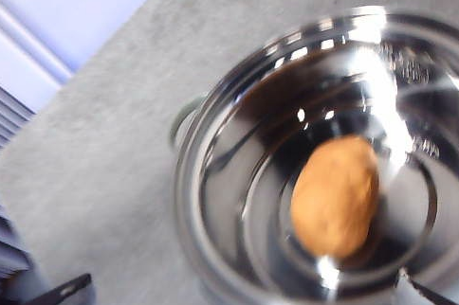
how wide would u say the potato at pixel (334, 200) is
Something like 6.0 centimeters.
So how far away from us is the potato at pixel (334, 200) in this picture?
I'd say 30.0 centimeters.
